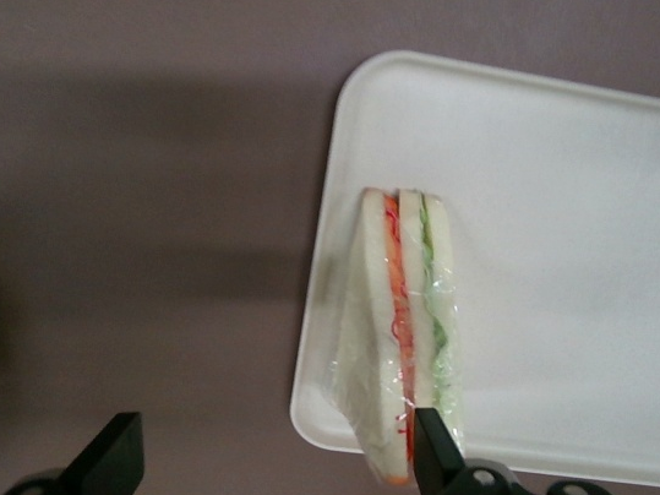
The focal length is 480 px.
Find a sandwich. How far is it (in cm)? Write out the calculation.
Pixel: (397, 354)
Endpoints: (386, 193), (402, 483)
Size in the image = √((402 - 386)² + (483 - 193)²) = 290 px
Physical size ≈ 15.1 cm
Distance = focal length × physical size / size in the image = 480 × 15.1 / 290 = 25.0 cm
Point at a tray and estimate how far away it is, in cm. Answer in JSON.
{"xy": [588, 195], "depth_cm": 28.3}
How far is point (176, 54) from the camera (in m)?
0.252
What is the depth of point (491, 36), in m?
0.252
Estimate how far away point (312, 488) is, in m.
0.367
